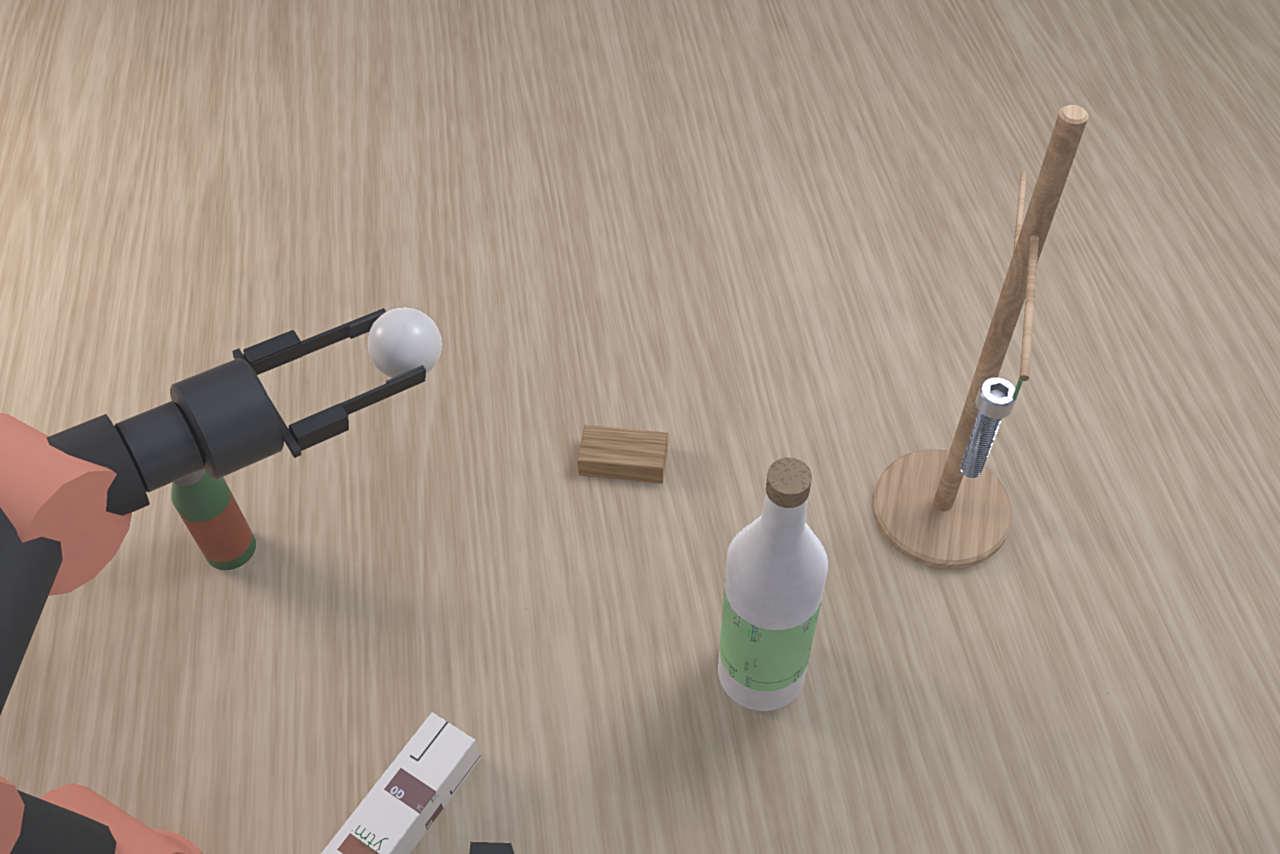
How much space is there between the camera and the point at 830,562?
3.687 feet

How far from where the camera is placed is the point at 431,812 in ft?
3.19

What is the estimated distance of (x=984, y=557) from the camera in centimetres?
111.2

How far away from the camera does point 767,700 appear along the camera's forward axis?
102.1 cm

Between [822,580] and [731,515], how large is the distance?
26.4 centimetres

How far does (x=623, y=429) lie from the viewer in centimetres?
118.4

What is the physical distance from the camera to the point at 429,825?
981 millimetres

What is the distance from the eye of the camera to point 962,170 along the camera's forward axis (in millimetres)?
1435

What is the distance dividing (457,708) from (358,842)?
5.73 inches

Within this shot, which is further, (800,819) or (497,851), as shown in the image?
(800,819)

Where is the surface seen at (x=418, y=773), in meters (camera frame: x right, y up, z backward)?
(-0.176, -0.276, -0.970)

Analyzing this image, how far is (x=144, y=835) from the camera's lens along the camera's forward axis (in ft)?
2.79

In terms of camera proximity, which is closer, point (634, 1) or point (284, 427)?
point (284, 427)

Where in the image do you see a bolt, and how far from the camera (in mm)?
[987,423], 831 mm

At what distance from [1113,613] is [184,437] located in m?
0.79

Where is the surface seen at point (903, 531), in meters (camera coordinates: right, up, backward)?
(0.244, -0.097, -1.126)

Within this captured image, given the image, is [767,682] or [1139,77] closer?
[767,682]

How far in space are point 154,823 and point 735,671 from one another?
0.49 metres
